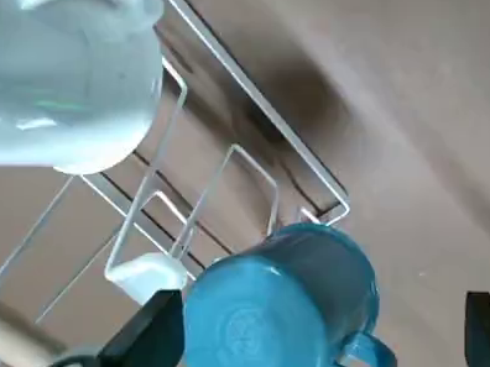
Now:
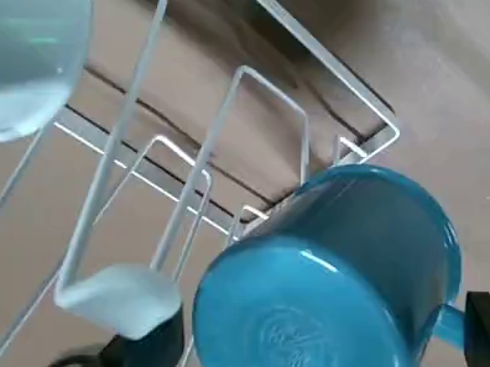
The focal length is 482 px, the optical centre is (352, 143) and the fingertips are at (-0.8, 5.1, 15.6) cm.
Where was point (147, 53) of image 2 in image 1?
[168, 129]
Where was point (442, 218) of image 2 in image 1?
[371, 274]
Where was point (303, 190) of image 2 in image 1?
[271, 237]
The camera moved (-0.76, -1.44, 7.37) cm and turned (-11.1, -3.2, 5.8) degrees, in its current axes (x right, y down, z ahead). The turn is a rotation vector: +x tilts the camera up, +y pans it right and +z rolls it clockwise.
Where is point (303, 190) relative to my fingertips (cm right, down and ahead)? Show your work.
Match in image 1: (271, 237)
Lens distortion: small
Without the rotation = (271, 237) rotated by (11.1, 3.2, -5.8) degrees = (305, 148)
Shift in y = 148 − 190 = -42 px
Pixels from centre = 148 − 143 = 5 px
Depth = (focal length × move down − pixels from centre × move ahead) ÷ shift = (482 × (-1.44) − 5 × 7.37) ÷ (-42) = (-694.08 − 36.85) ÷ (-42) = -730.93 ÷ (-42) = 17.4 cm
Right of the camera = (x − centre x) × depth ÷ focal length = (303 − 352) × 17.4 ÷ 482 = -1.8 cm
Down from the camera = (y − centre y) × depth ÷ focal length = (190 − 143) × 17.4 ÷ 482 = 1.7 cm
From the fingertips = (right, down, depth) − fingertips = (-1.8, 1.7, 17.4) − (-0.8, 5.1, 15.6) = (-1.0, -3.4, 1.8) cm
Between the fingers? no
